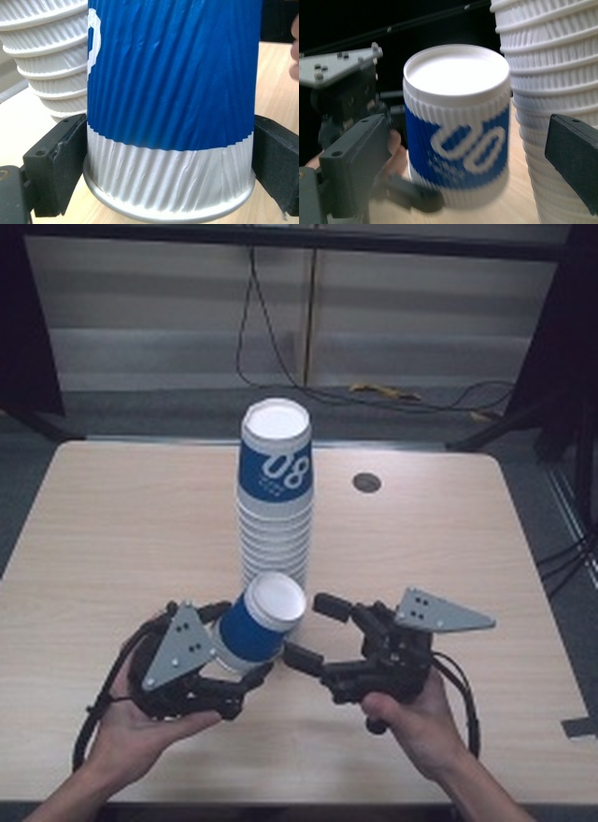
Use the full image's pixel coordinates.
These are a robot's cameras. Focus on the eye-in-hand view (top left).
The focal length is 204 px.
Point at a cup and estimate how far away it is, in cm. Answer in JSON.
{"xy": [171, 93], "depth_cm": 5.5}
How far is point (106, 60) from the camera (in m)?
0.06
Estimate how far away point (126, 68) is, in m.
0.06
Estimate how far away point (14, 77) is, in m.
1.54
